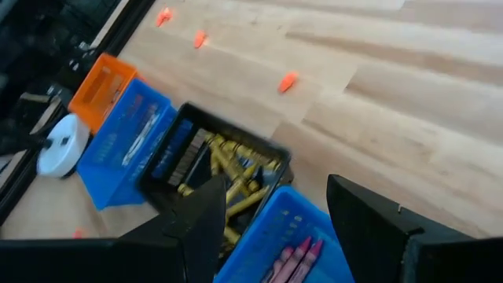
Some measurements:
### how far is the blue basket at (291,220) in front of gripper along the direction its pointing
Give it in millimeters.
~76 mm

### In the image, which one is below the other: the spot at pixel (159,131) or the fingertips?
the fingertips

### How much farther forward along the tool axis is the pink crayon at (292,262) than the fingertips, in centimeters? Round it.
~6 cm

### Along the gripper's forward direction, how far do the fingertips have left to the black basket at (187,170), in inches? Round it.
~7 in

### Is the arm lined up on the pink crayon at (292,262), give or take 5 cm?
no

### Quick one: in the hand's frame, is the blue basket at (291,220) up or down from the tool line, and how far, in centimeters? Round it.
down: 8 cm

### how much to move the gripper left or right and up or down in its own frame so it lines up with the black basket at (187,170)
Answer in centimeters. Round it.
left: 10 cm, down: 9 cm

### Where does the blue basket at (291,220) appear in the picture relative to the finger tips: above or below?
below

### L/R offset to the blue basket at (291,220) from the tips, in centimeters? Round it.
right: 2 cm

